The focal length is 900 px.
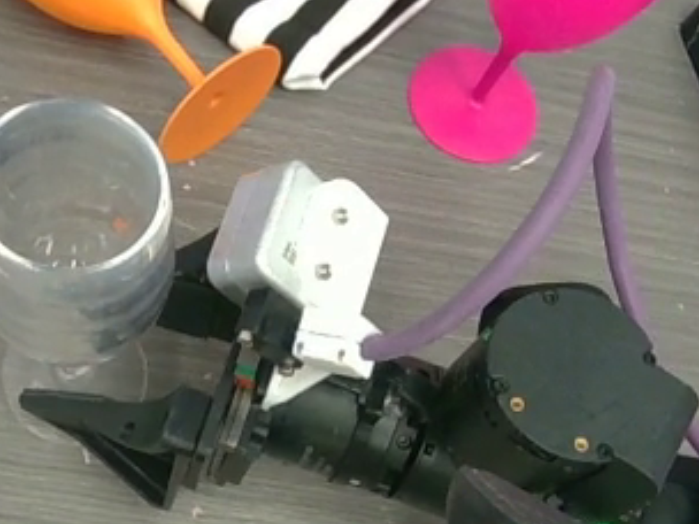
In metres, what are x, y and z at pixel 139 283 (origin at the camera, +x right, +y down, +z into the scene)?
(-0.062, 0.006, 0.262)

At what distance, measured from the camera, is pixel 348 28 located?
1.674 ft

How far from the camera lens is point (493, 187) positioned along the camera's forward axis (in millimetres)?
514

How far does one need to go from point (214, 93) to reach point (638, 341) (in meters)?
0.228

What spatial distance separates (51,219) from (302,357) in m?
0.096

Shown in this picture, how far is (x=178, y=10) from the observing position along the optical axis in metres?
0.506

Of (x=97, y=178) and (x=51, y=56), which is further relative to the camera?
(x=51, y=56)

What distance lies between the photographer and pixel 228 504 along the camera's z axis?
401 millimetres

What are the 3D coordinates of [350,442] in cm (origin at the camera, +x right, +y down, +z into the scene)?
(0.0, 6.6, 33.1)

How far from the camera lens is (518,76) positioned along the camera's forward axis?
1.801ft

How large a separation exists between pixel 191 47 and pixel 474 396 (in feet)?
0.965

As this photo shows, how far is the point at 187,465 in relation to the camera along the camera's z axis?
1.021 ft

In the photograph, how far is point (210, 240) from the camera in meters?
0.359

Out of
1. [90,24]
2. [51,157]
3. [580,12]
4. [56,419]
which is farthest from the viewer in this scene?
[90,24]

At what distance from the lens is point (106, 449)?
37.3 cm

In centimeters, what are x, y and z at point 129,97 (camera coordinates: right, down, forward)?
(-11.6, -8.7, 47.6)

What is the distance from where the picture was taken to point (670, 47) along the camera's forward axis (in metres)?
0.591

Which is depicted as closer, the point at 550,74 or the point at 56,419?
the point at 56,419

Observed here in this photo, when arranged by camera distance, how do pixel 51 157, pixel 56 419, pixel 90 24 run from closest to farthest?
pixel 51 157 → pixel 56 419 → pixel 90 24

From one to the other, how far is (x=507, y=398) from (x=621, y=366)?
0.038 m

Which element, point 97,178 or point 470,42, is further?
point 470,42

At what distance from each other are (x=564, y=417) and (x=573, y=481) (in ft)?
0.091

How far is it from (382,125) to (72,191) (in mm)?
254
